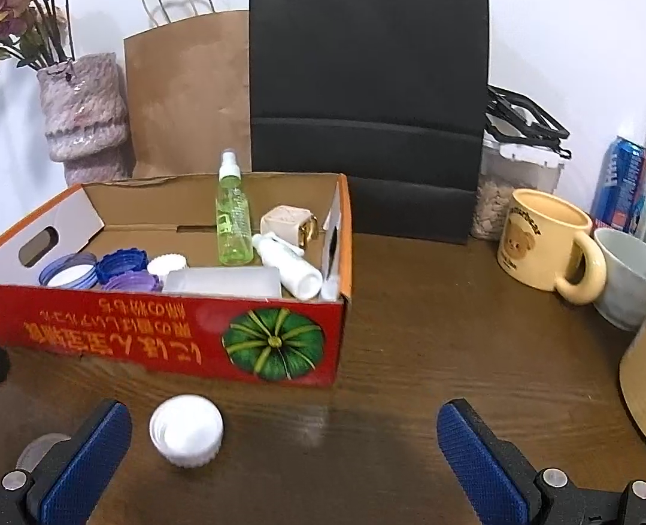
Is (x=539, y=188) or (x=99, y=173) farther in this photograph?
(x=99, y=173)

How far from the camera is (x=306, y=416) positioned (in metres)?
0.201

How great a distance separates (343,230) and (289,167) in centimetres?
16.9

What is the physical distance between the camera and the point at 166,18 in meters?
0.411

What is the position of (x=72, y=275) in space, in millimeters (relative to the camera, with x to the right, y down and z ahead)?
(-256, 9, 314)

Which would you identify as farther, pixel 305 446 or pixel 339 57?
pixel 339 57

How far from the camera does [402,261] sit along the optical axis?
361mm

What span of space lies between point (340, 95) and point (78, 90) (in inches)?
13.46

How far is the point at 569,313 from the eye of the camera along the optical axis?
0.968ft

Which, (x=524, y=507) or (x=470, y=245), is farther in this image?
(x=470, y=245)

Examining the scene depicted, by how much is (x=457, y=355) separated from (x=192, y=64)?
1.420ft

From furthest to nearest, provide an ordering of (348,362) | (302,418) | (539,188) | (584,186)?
(584,186)
(539,188)
(348,362)
(302,418)

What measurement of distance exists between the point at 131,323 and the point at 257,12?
1.083 feet

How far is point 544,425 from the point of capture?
7.52 inches

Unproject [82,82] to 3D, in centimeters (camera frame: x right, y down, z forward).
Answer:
(-30.8, -24.9, 36.9)

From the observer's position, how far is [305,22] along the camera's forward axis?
12.59 inches

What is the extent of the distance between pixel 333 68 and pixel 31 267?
36.8cm

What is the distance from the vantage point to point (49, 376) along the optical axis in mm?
205

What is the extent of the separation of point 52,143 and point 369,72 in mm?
426

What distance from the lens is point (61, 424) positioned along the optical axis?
0.566 ft

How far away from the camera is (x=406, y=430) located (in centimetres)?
19.4

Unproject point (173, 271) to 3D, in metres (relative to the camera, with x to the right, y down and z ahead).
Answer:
(-0.108, 0.006, 0.253)

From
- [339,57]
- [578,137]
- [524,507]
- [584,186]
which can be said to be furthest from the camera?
[584,186]
